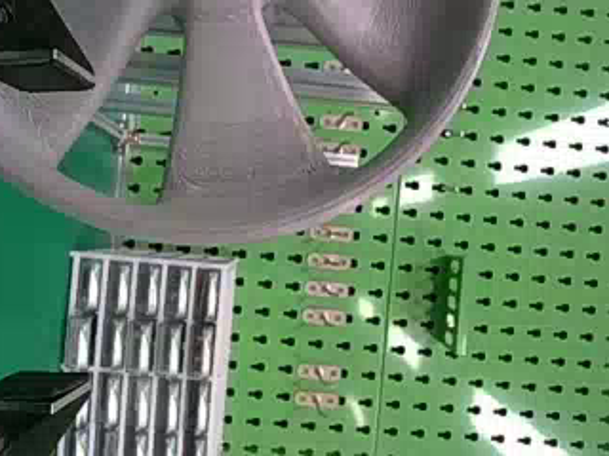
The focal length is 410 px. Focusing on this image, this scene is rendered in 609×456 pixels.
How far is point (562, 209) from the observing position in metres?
0.770

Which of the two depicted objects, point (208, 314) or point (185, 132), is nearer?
point (185, 132)

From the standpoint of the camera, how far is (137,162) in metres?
0.726

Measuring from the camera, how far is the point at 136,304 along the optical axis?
57.2 cm

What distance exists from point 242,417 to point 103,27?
692 millimetres

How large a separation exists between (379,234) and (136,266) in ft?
1.360

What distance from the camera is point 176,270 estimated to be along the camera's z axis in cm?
58.4

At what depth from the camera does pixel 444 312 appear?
0.732 meters

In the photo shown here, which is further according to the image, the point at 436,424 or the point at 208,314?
the point at 436,424

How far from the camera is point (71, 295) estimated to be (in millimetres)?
570

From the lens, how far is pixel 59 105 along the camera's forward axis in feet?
0.627

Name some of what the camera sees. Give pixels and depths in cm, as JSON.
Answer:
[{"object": "drawer cabinet", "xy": [153, 369], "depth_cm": 56.7}]

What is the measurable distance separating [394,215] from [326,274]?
16.3 cm

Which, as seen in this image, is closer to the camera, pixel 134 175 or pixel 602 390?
pixel 134 175

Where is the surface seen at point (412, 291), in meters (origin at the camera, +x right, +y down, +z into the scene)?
(0.194, 0.116, 0.752)

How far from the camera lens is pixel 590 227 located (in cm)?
77.3

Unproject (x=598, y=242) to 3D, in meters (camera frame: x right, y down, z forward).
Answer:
(0.542, 0.027, 0.774)

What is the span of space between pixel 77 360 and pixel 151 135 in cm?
38.0
